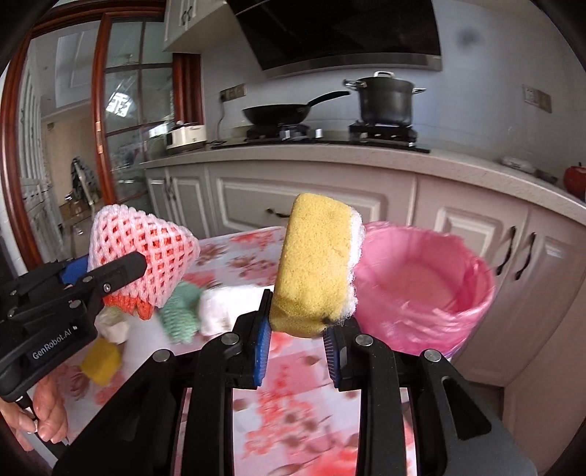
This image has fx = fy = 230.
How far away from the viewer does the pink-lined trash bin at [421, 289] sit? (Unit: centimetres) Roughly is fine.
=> About 39 cm
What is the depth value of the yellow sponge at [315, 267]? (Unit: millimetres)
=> About 95 mm
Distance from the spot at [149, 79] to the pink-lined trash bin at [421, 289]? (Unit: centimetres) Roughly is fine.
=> About 198 cm
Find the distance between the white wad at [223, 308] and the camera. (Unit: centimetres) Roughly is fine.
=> About 25 cm
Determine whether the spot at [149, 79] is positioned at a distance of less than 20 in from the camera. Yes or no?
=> No
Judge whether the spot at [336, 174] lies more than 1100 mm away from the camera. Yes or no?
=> No
